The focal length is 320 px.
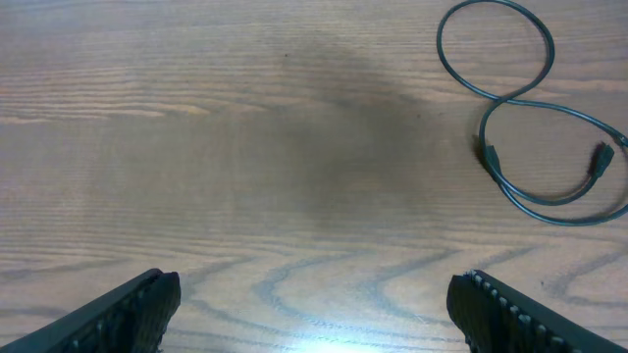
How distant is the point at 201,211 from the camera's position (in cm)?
37.1

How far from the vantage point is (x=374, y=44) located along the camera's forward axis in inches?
16.73

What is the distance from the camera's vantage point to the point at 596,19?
1.368 ft

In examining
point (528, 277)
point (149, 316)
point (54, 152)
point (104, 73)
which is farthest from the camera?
point (104, 73)

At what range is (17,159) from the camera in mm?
406

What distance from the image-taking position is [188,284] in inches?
13.67

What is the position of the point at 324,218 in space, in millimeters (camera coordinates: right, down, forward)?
(9, 46, 359)

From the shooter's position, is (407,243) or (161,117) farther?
(161,117)

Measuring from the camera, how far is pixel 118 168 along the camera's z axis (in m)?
0.393

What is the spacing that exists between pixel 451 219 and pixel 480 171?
0.068 meters

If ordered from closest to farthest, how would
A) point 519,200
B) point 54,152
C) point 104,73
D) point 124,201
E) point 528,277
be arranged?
1. point 528,277
2. point 519,200
3. point 124,201
4. point 54,152
5. point 104,73

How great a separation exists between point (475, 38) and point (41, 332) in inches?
19.42

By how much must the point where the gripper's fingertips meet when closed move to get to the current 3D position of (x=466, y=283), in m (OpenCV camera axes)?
(0.048, 0.000, 0.003)

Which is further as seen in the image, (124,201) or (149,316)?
(124,201)

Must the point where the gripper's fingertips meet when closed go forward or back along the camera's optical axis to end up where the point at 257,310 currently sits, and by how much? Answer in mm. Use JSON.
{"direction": "forward", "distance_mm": 240}

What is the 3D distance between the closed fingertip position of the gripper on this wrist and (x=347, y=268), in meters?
0.258

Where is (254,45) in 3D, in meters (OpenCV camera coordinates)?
(-0.085, -0.180, 0.436)

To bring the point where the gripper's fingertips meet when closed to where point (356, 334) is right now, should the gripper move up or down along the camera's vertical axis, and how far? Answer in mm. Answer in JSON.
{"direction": "down", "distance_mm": 127}

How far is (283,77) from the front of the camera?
16.43 inches

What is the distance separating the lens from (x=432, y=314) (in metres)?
0.324

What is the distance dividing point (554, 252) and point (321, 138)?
0.925 feet

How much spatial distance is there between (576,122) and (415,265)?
0.262m

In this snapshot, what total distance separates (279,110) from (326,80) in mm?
72

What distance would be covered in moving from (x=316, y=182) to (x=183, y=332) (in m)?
0.214

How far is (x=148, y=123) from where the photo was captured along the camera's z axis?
0.410 meters

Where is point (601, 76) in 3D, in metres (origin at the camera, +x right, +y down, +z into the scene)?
(0.353, -0.124, 0.391)

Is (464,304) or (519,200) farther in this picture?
(519,200)
